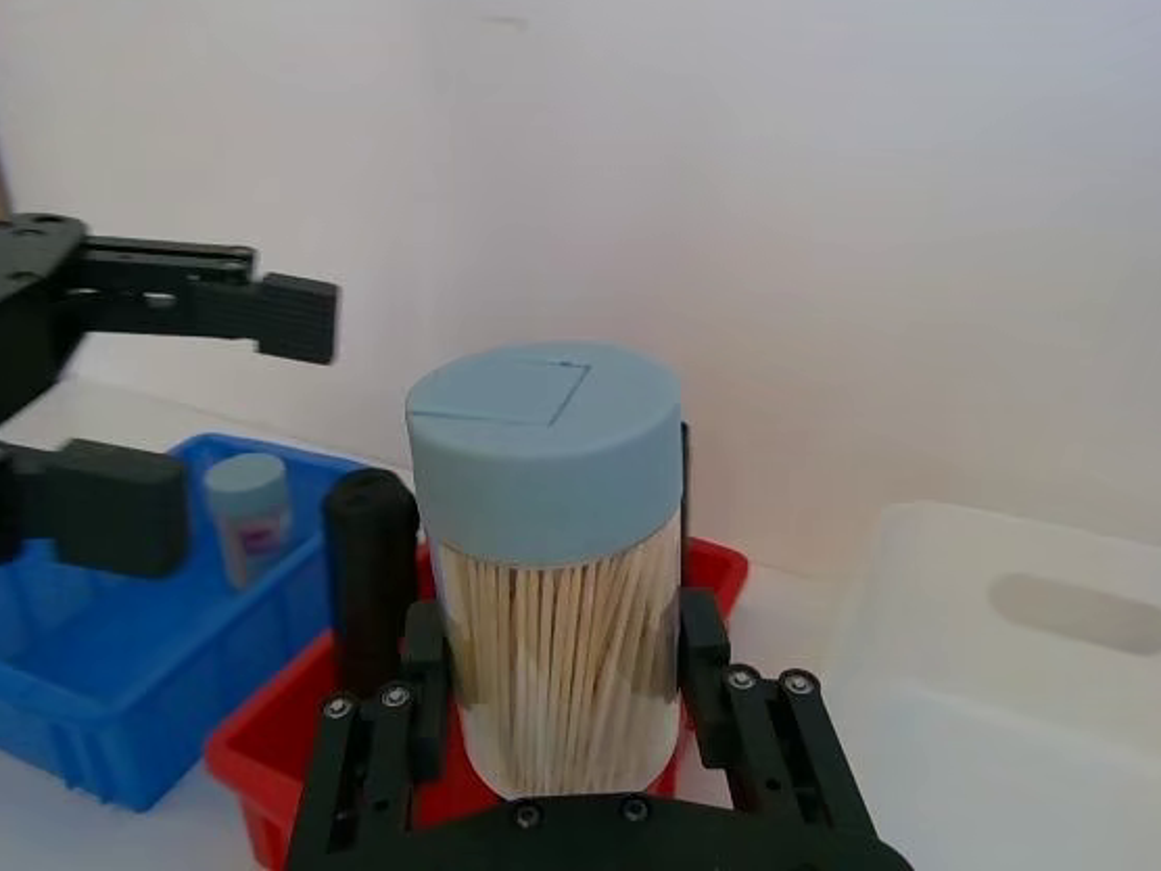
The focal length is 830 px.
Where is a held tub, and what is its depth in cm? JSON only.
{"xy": [548, 579], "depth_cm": 12.5}
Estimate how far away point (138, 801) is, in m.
0.386
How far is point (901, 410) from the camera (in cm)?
48.1
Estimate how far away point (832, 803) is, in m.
0.119
